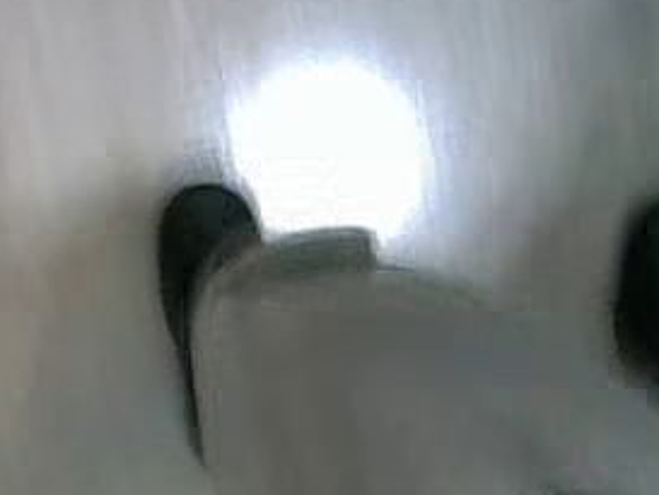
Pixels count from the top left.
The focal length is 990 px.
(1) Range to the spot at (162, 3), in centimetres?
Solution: 58.6 cm
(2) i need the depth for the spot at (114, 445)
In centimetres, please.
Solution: 60.4 cm
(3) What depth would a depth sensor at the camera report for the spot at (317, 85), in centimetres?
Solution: 60.7 cm
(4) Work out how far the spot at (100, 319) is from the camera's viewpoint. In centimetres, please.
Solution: 59.3 cm
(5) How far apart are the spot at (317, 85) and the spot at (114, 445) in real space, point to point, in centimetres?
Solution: 25.4 cm
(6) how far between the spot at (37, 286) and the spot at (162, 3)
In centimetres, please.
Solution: 18.3 cm
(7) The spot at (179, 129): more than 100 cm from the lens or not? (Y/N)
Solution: N
